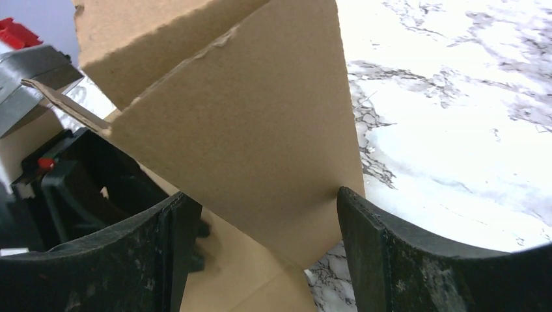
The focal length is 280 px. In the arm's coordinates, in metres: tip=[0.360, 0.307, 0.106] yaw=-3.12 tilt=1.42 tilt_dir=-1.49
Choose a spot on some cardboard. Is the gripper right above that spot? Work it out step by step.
Cardboard: pixel (236, 126)
Spot straight below the gripper: (267, 193)
Gap right in the image ≈ 0.016 m (measured in the arm's xy plane; from this camera angle, the point appears left of the landing spot)
Gap up in the image ≈ -0.007 m (measured in the arm's xy plane; from this camera angle, the point appears above the landing spot)
Image right, in the arm's axes = (cos(yaw), sin(yaw)) = (cos(-3.12), sin(-3.12)) = (-1.000, -0.022)
Image up, in the arm's axes = (-sin(yaw), cos(yaw)) = (0.022, -1.000)
Move = gap right * image right + gap up * image up = 0.016 * (-1.000, -0.022) + (-0.007) * (0.022, -1.000) = (-0.016, 0.007) m
Goal = tip + move = (0.360, 0.307) + (-0.016, 0.007) = (0.344, 0.314) m
Distance to move = sqrt((-0.016)^2 + 0.007^2) = 0.017 m
Lined up (within 0.02 m)? 0.017 < 0.02, so yes
